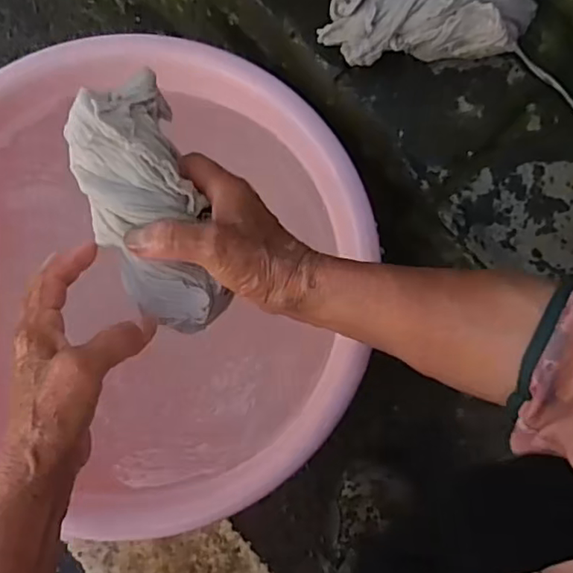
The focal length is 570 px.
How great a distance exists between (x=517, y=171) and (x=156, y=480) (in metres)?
0.41

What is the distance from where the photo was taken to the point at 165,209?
355mm

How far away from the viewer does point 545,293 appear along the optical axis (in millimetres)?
315

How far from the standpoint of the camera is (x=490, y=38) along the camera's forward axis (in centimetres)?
43.7

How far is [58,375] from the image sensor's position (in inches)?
12.04

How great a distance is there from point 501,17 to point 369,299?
0.24 metres

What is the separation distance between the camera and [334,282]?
349mm

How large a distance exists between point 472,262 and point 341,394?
0.17 metres

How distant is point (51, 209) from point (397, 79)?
1.167ft

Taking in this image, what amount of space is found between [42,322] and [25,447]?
0.08 m

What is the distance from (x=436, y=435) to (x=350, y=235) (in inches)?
10.71

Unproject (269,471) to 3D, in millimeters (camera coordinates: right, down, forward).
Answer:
(-18, 161, 487)

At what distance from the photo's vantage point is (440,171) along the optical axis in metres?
0.47

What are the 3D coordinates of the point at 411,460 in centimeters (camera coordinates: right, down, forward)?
(13.5, 19.6, 64.1)

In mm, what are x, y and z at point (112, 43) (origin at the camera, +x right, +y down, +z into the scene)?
(-164, -223, 530)

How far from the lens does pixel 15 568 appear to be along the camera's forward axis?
285 mm

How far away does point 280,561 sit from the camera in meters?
0.61

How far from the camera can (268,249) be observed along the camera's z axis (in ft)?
1.15
